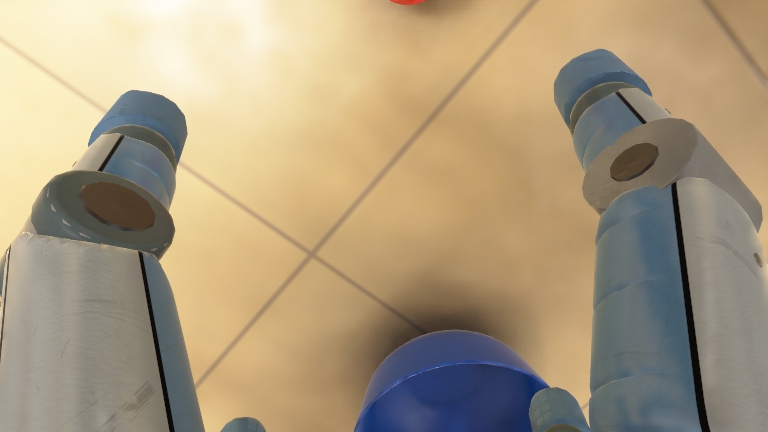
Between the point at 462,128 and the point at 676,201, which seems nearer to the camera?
the point at 676,201

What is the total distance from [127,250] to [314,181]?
0.275 m

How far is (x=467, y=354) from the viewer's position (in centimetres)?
31.9

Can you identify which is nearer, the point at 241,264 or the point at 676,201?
the point at 676,201

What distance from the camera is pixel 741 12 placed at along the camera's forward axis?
303 mm

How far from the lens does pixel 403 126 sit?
12.80 inches

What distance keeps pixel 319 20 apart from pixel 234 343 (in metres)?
0.297

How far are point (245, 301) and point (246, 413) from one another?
14.0 cm

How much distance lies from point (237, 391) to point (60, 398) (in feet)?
1.383

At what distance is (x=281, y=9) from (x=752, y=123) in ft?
1.238

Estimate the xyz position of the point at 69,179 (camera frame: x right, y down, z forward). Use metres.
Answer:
(-0.054, -0.006, 0.071)

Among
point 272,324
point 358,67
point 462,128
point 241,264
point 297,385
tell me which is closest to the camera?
point 358,67

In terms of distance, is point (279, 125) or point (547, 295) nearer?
point (279, 125)

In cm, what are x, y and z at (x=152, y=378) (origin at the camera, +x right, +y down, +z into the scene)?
(-3.0, 2.1, 5.4)

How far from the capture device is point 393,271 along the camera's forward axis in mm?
376

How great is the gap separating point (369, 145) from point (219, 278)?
0.590 ft

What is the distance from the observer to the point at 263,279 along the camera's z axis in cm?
37.3

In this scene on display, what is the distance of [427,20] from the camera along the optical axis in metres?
0.296

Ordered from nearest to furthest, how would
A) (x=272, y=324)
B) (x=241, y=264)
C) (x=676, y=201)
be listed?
(x=676, y=201) < (x=241, y=264) < (x=272, y=324)

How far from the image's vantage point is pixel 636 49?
1.017ft

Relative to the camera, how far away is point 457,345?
13.11 inches

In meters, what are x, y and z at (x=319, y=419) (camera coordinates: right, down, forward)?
(-0.069, 0.216, 0.443)

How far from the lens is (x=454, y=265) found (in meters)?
0.376
